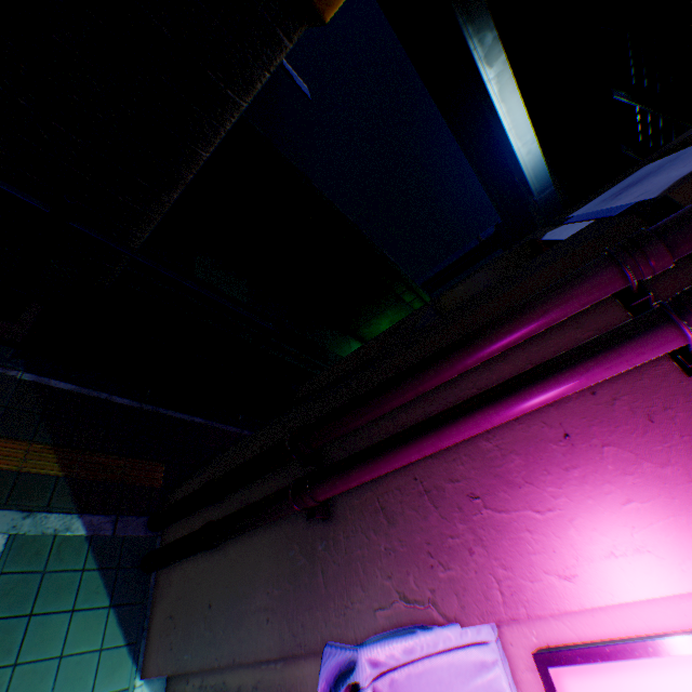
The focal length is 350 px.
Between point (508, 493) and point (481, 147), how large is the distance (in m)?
29.9

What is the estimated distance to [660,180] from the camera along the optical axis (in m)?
2.66

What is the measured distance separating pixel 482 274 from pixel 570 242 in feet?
8.72

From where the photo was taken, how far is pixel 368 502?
2.61 metres

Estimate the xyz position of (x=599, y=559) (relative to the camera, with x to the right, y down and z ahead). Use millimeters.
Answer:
(1219, 1027, 1664)

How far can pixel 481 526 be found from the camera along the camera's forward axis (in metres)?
2.05

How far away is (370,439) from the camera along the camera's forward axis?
2.82 meters

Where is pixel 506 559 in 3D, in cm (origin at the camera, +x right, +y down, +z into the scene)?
(88, 118, 191)

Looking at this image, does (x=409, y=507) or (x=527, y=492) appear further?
(x=409, y=507)

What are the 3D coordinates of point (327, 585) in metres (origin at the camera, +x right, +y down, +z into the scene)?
(-0.14, 1.78, 2.57)

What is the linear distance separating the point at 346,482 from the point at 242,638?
5.88ft

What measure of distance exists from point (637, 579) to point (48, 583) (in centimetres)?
480

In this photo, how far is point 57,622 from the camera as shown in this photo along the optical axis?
131 inches

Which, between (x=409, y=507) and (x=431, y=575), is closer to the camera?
(x=431, y=575)

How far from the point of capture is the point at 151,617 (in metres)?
3.82

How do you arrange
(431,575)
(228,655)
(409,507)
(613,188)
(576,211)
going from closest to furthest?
(431,575), (409,507), (228,655), (613,188), (576,211)

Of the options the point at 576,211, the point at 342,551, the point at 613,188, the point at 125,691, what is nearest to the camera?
the point at 342,551

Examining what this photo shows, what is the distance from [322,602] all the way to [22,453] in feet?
11.9

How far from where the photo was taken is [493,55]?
39.5 ft

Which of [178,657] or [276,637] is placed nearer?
[276,637]

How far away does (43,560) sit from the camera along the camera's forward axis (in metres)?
3.46

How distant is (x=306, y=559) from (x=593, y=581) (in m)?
1.96

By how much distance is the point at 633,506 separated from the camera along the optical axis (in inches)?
65.3
